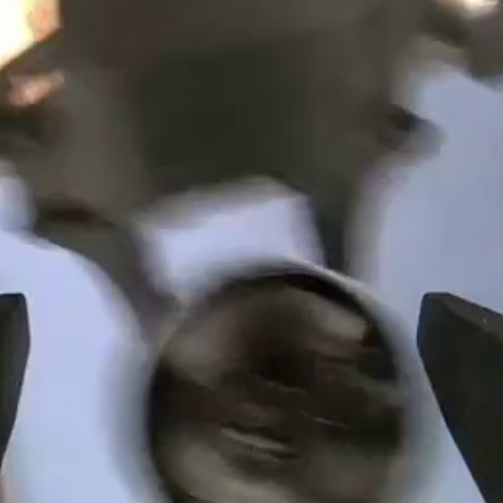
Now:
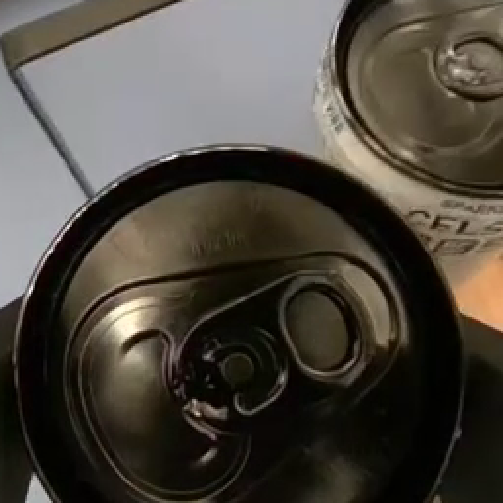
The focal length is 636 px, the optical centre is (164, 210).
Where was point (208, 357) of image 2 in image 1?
moved
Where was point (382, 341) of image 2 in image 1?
moved
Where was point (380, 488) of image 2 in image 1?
on the gripper
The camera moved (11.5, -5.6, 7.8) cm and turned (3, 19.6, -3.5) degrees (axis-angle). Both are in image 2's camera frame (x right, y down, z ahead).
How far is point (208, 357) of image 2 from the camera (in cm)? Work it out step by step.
In image 1: it moved, so can't triangulate
Estimated depth ≈ 8.4 cm
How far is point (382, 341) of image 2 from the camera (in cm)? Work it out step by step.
In image 1: it moved, so can't triangulate
Estimated depth ≈ 8.5 cm
